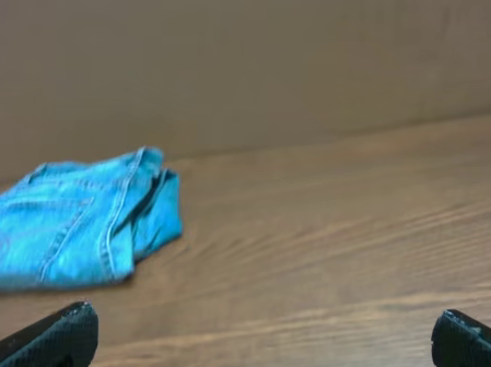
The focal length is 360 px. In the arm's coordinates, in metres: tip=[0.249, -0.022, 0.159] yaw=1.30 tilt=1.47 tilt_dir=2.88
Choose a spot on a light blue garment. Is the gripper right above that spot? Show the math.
Light blue garment: pixel (61, 235)
Going straight down, the gripper lands: below the image
Gap right in the image ≈ -0.235 m
Gap up in the image ≈ 0.239 m
Image right, in the arm's axes = (cos(yaw), sin(yaw)) = (cos(1.30), sin(1.30)) = (0.267, 0.964)
Image up, in the arm's axes = (-sin(yaw), cos(yaw)) = (-0.964, 0.267)
Move = gap right × image right + gap up × image up = -0.235 × (0.267, 0.964) + 0.239 × (-0.964, 0.267) = (-0.293, -0.163) m
Goal = tip + move = (0.249, -0.022) + (-0.293, -0.163) = (-0.044, -0.185) m
Distance to move = √((-0.293)² + (-0.163)²) = 0.335 m
Lined up (within 0.02 m)? 0.335 ≥ 0.02, so no
